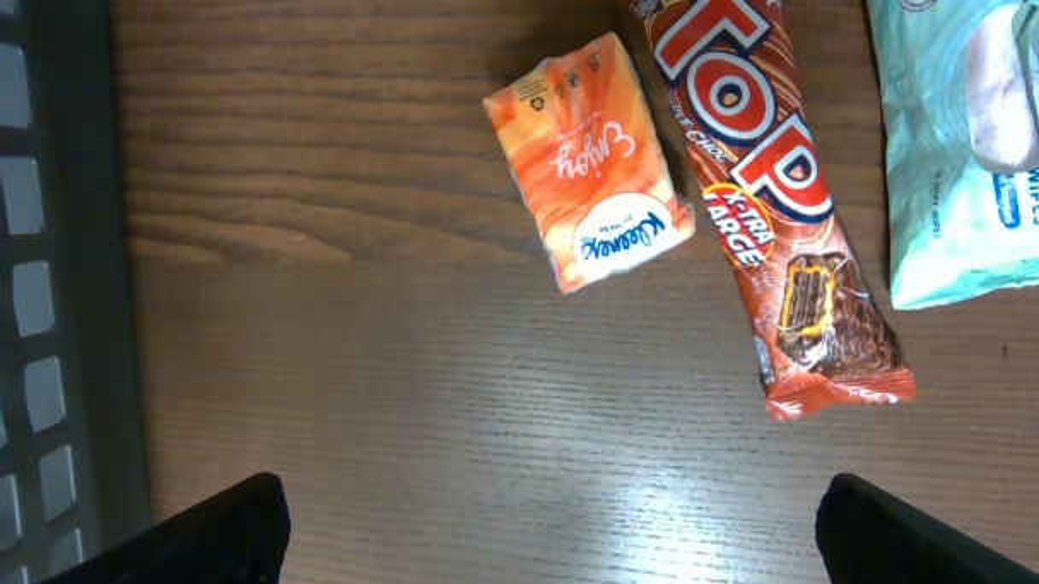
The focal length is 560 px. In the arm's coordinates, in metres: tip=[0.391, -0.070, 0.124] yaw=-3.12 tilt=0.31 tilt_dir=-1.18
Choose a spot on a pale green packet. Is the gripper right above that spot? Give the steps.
Pale green packet: pixel (988, 229)
Spot straight below the gripper: (587, 338)
Error right in the picture ≈ 0.122 m
Error up in the picture ≈ 0.046 m
Picture right, in the arm's axes = (cos(yaw), sin(yaw)) = (cos(-3.12), sin(-3.12)) = (-1.000, -0.022)
Picture up, in the arm's axes = (-sin(yaw), cos(yaw)) = (0.022, -1.000)
Move = error right × picture right + error up × picture up = 0.122 × (-1.000, -0.022) + 0.046 × (0.022, -1.000) = (-0.121, -0.049) m
New position = tip + move = (0.391, -0.070) + (-0.121, -0.049) = (0.270, -0.119) m
Distance to move = √((-0.121)² + (-0.049)²) = 0.131 m
Lined up (within 0.02 m)? 0.131 ≥ 0.02, so no
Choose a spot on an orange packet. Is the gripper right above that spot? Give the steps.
Orange packet: pixel (571, 120)
Spot straight below the gripper: (587, 338)
Error right in the picture ≈ -0.004 m
Error up in the picture ≈ 0.080 m
Picture right, in the arm's axes = (cos(yaw), sin(yaw)) = (cos(-3.12), sin(-3.12)) = (-1.000, -0.022)
Picture up, in the arm's axes = (-sin(yaw), cos(yaw)) = (0.022, -1.000)
Move = error right × picture right + error up × picture up = -0.004 × (-1.000, -0.022) + 0.080 × (0.022, -1.000) = (0.006, -0.080) m
New position = tip + move = (0.391, -0.070) + (0.006, -0.080) = (0.397, -0.150) m
Distance to move = √(0.006² + (-0.080)²) = 0.080 m
Lined up (within 0.02 m)? 0.080 ≥ 0.02, so no
